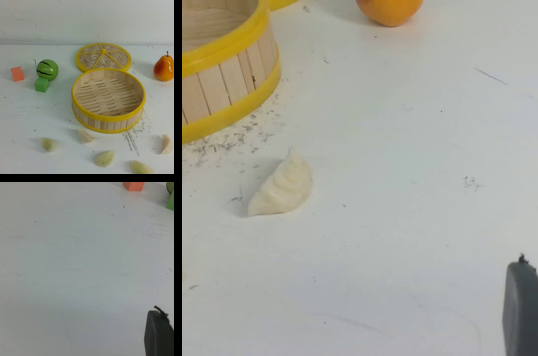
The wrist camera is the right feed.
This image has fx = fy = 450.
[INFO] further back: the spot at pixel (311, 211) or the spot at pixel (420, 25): spot at pixel (420, 25)
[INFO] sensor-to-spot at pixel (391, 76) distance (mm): 424
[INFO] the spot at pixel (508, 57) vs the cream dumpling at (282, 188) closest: cream dumpling at (282, 188)
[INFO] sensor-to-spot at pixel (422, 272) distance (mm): 257
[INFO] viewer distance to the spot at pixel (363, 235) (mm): 282
